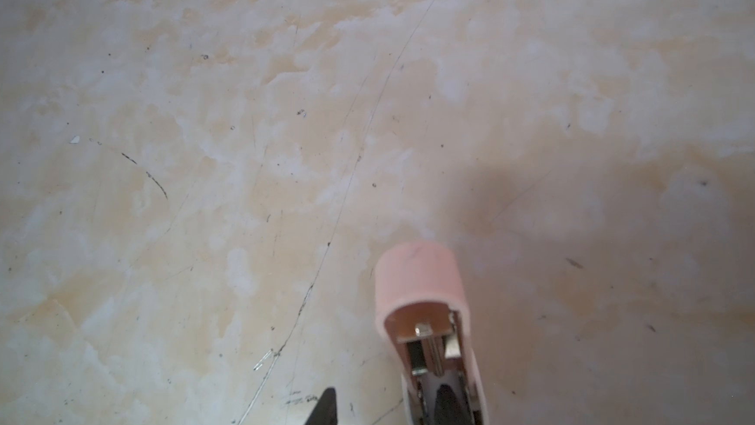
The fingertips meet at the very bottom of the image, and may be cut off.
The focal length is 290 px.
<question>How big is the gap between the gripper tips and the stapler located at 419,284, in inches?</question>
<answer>roughly 2.1 inches</answer>
